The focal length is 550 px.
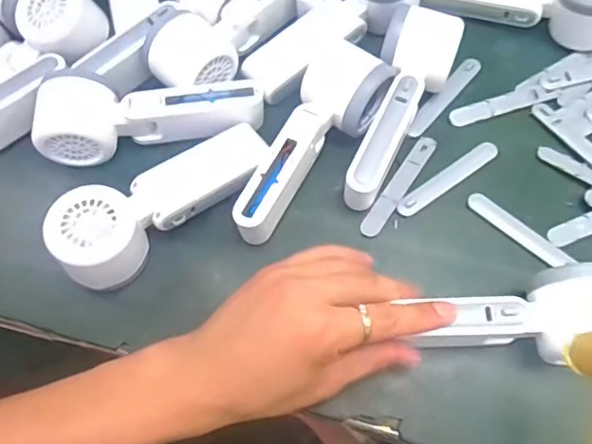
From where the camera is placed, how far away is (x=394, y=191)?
0.410 meters

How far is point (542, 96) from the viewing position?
44.2 cm

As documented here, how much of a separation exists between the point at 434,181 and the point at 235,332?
0.200m

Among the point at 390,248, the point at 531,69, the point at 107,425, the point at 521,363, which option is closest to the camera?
the point at 107,425

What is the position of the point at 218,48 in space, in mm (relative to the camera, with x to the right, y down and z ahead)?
(-63, -141, 444)

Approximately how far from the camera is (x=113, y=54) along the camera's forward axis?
16.57 inches

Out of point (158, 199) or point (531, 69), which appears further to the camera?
point (531, 69)

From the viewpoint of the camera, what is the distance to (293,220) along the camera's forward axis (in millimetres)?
408

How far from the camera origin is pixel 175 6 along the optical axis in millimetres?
443

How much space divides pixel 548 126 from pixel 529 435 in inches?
9.22

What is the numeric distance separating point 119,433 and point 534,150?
1.155 ft

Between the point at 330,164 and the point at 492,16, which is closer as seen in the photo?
the point at 330,164

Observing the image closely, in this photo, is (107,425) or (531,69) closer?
(107,425)

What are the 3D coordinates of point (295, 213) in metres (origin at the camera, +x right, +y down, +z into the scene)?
(0.000, -0.006, 0.409)

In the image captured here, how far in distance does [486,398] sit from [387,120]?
200mm

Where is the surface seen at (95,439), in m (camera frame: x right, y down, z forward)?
(-0.106, 0.115, 0.289)

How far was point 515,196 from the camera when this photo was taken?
0.408 meters

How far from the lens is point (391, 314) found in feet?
1.018

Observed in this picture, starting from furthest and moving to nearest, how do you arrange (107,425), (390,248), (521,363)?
1. (390,248)
2. (521,363)
3. (107,425)

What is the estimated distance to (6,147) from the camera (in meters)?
0.428

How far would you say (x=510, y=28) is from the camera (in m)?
0.473

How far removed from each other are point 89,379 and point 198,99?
212mm

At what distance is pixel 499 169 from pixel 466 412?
0.594 ft
